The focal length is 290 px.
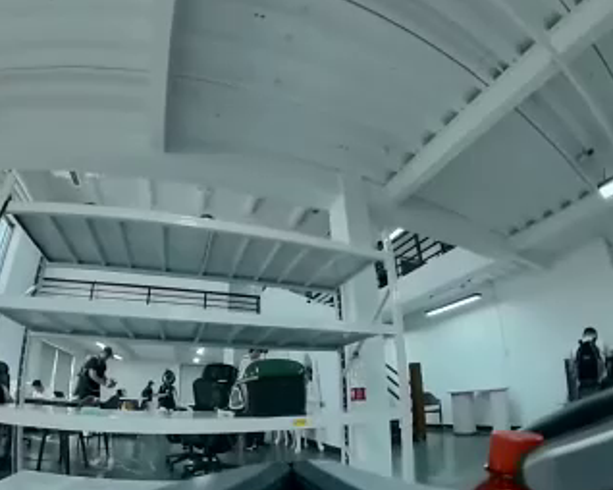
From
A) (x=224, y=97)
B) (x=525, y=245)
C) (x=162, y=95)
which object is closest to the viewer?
(x=162, y=95)

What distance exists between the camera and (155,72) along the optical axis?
1354mm

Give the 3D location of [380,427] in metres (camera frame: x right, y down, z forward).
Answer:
(0.491, 1.113, 1.560)

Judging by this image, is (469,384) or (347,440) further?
(469,384)

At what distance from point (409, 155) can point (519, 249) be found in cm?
214.1

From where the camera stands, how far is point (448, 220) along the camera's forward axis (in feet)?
9.37

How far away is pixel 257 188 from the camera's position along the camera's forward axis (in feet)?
7.06

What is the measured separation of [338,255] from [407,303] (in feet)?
12.37

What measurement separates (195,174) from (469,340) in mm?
4865

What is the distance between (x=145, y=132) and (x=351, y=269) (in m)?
1.69

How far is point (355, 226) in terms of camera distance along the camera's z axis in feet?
7.11

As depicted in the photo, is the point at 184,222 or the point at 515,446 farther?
the point at 184,222

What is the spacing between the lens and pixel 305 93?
1.79 m

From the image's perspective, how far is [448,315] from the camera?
16.497 feet

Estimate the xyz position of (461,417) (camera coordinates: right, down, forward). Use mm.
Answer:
(2547, 2601, 3813)

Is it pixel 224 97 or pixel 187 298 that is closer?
pixel 224 97

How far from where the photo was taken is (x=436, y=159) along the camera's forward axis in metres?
2.05

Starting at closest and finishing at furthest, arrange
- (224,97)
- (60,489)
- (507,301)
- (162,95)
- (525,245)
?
(60,489) < (162,95) < (224,97) < (525,245) < (507,301)

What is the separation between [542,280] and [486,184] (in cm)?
242.2

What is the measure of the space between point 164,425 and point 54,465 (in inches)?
97.39

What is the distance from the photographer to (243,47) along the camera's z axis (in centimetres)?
149.5

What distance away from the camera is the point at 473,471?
206.2cm

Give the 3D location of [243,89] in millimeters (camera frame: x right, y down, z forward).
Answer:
(-364, -968, 1731)
